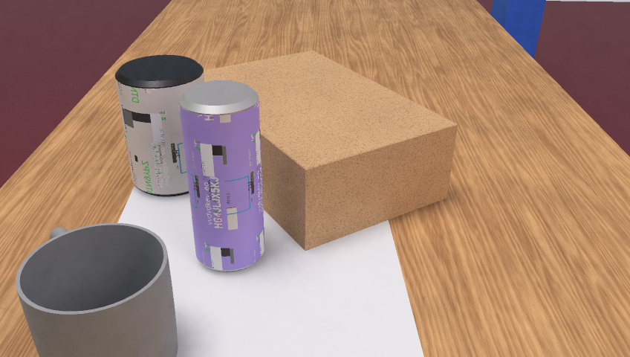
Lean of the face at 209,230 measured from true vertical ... 0 deg
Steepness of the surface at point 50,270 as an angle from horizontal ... 90 deg
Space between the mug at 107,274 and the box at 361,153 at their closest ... 11.9 cm
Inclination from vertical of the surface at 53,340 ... 1 deg
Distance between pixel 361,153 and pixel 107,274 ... 20.0 cm
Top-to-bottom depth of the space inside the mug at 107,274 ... 6.4 cm
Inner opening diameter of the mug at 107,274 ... 7.6 cm
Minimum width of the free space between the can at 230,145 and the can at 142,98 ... 7.1 cm
